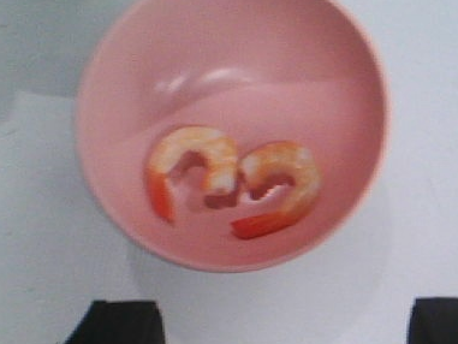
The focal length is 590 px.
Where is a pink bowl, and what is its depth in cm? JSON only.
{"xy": [245, 52], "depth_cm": 30.2}
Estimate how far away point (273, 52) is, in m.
0.30
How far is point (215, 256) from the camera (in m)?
0.26
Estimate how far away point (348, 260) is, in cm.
30.9
